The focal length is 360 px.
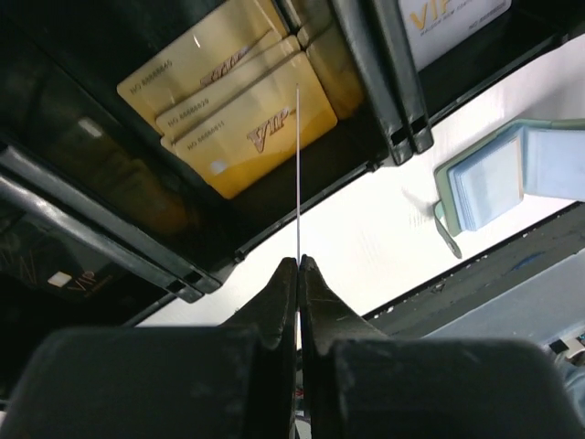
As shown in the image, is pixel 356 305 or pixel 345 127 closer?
pixel 345 127

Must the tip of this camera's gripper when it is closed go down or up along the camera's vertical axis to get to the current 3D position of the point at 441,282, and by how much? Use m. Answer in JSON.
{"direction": "down", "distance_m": 0.056}

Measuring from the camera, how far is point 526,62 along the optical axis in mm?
202

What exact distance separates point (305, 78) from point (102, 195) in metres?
0.122

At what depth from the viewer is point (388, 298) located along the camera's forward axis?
1.358 ft

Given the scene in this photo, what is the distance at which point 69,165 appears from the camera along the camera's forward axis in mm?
122

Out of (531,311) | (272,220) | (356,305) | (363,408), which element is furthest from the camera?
(531,311)

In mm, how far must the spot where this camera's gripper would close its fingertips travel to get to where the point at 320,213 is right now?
136

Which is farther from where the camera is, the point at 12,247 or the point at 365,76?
the point at 12,247

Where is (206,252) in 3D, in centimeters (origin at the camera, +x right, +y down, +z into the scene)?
(-4.6, 1.7, 18.2)

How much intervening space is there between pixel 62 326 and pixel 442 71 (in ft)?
0.928

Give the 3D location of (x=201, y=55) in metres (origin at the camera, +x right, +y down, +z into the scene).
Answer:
(-0.047, -0.080, 0.173)

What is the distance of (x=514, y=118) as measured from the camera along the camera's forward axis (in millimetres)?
287

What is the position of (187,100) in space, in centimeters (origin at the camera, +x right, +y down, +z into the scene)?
(-5.6, -6.2, 18.3)

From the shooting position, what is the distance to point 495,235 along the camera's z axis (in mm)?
404

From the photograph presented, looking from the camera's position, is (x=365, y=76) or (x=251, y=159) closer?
(x=365, y=76)

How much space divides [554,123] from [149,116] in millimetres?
291

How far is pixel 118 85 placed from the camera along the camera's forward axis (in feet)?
0.557

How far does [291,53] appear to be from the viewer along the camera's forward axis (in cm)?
18.6

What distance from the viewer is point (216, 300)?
0.307 m

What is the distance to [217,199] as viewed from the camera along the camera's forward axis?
9.15 inches

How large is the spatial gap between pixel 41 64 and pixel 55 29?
0.018m

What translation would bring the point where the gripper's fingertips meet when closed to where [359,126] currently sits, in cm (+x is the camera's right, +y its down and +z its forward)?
(3.0, -6.6, 3.0)

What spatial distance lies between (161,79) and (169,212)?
6.6cm

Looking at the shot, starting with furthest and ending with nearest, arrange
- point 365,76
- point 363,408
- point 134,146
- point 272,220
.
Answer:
point 272,220 → point 134,146 → point 365,76 → point 363,408

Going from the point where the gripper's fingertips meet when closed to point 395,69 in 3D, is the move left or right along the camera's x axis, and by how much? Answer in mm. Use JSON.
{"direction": "right", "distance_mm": 35}

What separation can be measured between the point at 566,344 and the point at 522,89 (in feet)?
2.693
